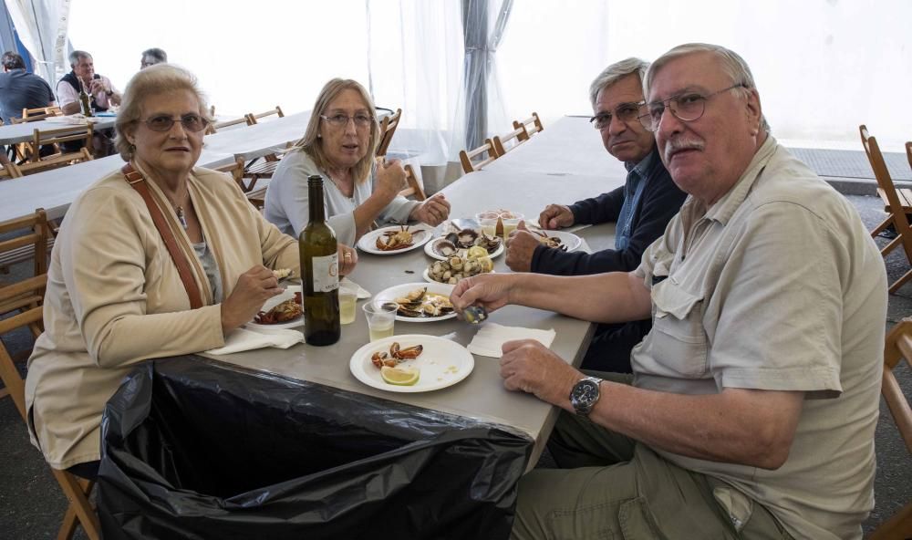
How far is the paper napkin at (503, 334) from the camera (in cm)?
150.5
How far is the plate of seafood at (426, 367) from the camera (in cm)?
137.4
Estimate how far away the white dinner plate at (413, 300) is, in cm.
179.6
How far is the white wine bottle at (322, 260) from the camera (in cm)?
143.4
